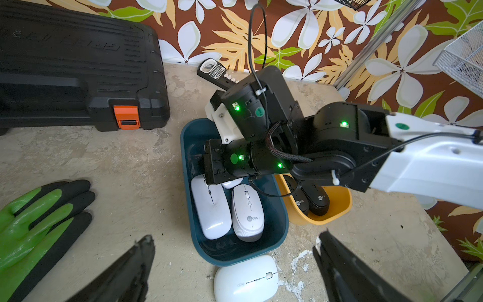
camera view, up or down, to get the fingers pointed at the blue bin at (225,251)
down
What's the lateral misalignment of the blue bin at (225,251) relative to the jaws?
1.0 inches left
Distance, please: fingertips to the yellow bin at (339,194).
about 15.0 inches
The glove at (44,220) closer than 20 inches to the fingertips? Answer yes or no.
yes
How much further along its pointing direction must the tool tip go to reach the level of the blue bin at (225,251)?
about 4.7 inches
